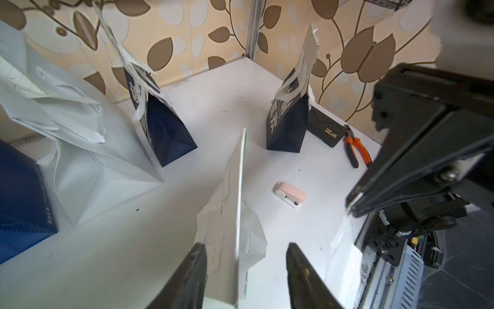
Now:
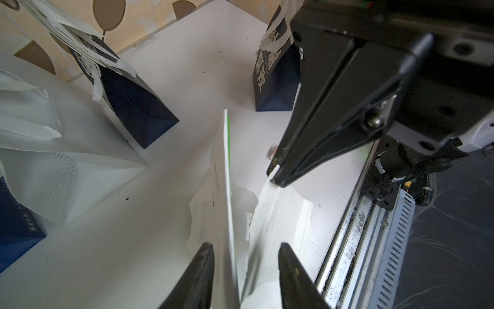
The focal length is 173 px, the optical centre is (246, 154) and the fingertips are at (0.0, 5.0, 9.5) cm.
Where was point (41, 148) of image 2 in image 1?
[89, 148]
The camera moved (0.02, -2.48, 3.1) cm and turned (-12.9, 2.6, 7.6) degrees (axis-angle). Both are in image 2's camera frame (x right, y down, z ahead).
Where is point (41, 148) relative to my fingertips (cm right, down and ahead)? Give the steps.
In image 1: (89, 148)
Lens distortion: small
Without the rotation = (89, 148) rotated by (12.9, -2.6, -7.6) degrees = (69, 130)
Disparity in x = 69 − 41 = 28 px
Pixels from centre = 69 − 246 = -177 px
Depth = (focal length × move right − pixels from centre × move ahead) ÷ disparity = (173 × 0.02 − (-177) × 3.1) ÷ 28 = (3.46 − (-548.7)) ÷ 28 = 552.16 ÷ 28 = 19.7 cm
Right of the camera = (x − centre x) × depth ÷ focal length = (41 − 246) × 19.7 ÷ 173 = -23.3 cm
Down from the camera = (y − centre y) × depth ÷ focal length = (148 − 154) × 19.7 ÷ 173 = -0.7 cm
Offset = (right, down, depth) − fingertips = (-23.3, -0.7, 19.7) − (0.0, 5.0, 9.5) = (-23.3, -5.7, 10.2) cm
If I closed now, would that point be between the fingertips? no
